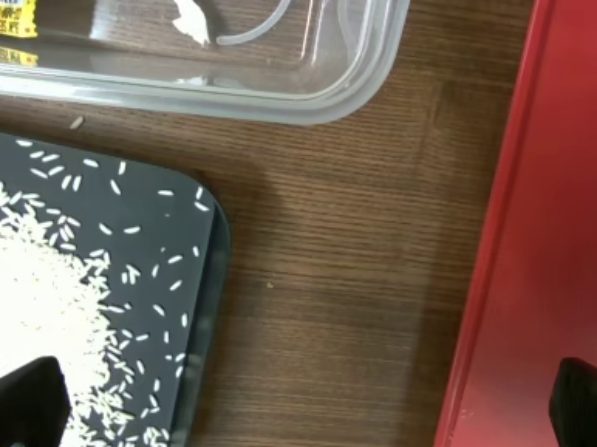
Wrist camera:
Does the extended centerline of the gripper come within 40 millimetres of the black tray at (180, 220)? Yes or no? No.
how much further forward from the jaw tips to the black tray at (180, 220)
Answer in mm. Answer in a sentence. The axial distance from the jaws to the black tray at (180, 220) is 118 millimetres.
